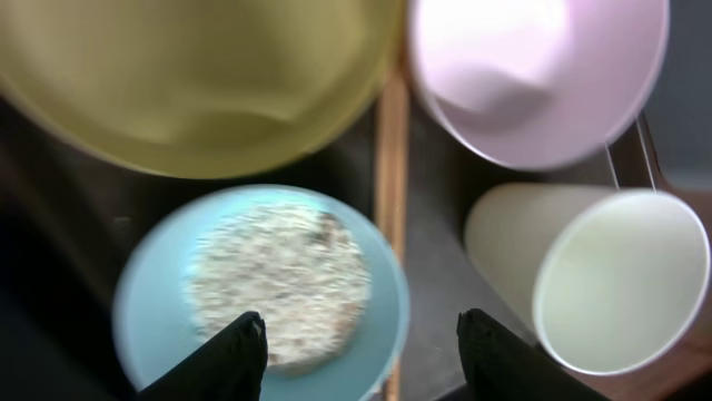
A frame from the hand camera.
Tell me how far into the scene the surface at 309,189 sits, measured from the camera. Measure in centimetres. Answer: 19.4 cm
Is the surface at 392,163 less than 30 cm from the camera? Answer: yep
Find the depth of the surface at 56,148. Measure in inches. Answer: 6.6 in
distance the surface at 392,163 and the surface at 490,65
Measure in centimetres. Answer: 7.5 cm
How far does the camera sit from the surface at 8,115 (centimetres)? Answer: 16.2 cm
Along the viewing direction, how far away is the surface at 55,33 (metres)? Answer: 0.158 m
